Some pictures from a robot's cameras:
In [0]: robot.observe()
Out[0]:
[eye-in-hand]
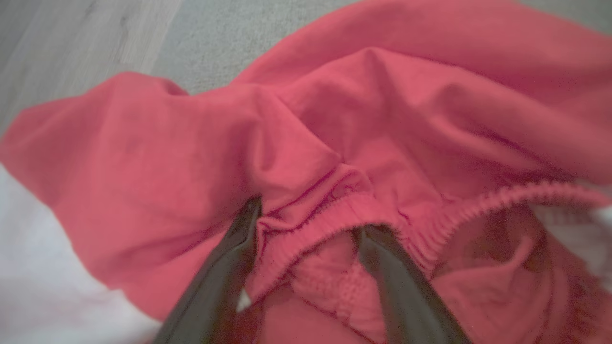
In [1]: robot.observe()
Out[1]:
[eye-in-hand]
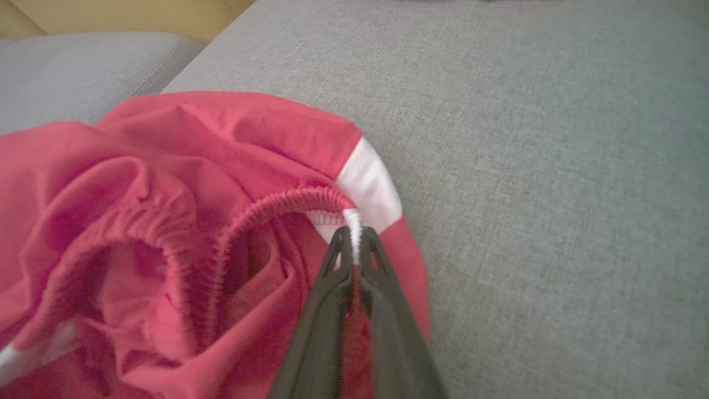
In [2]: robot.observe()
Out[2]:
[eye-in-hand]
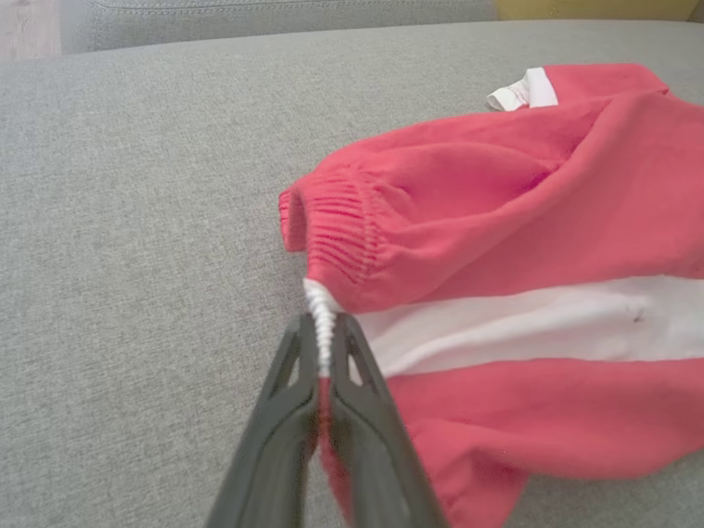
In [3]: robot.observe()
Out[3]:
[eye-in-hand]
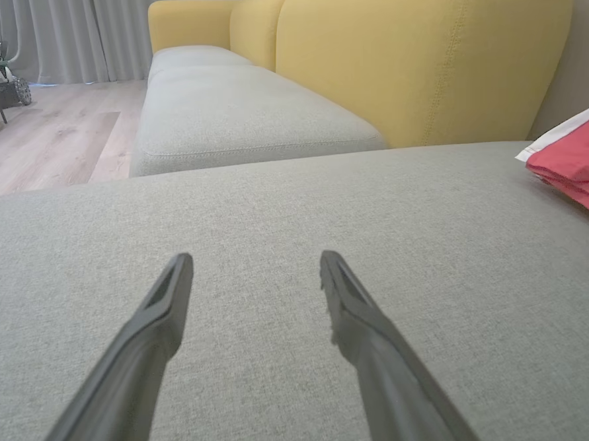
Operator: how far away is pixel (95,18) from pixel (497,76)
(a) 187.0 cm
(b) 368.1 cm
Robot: (b) 368.1 cm
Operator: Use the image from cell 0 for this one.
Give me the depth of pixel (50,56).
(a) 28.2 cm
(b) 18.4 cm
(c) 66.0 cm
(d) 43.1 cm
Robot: (c) 66.0 cm
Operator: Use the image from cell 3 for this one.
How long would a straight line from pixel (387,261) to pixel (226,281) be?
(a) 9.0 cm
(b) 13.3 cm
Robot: (b) 13.3 cm
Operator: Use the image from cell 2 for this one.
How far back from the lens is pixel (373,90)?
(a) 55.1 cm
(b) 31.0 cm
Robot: (b) 31.0 cm
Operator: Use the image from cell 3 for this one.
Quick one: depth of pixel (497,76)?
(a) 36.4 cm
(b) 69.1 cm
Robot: (b) 69.1 cm
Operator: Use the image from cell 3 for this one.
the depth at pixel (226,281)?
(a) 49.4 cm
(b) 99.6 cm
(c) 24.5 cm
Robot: (c) 24.5 cm
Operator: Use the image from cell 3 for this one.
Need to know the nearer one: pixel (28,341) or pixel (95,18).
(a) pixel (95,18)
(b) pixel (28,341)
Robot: (b) pixel (28,341)
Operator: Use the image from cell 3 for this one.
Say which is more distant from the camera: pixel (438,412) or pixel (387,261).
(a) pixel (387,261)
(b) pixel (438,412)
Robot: (a) pixel (387,261)
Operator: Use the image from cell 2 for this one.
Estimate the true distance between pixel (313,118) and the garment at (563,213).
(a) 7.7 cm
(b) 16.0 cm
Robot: (b) 16.0 cm
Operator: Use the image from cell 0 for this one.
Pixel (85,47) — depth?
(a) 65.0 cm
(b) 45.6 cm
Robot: (a) 65.0 cm
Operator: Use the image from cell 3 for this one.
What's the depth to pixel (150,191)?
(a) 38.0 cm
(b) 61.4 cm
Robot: (a) 38.0 cm
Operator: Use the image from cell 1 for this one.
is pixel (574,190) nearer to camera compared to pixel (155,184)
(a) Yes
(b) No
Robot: (b) No
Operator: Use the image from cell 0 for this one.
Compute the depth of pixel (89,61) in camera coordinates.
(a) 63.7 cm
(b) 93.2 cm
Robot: (a) 63.7 cm
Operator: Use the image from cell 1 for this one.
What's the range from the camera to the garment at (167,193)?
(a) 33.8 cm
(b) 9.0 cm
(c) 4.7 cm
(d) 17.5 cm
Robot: (b) 9.0 cm
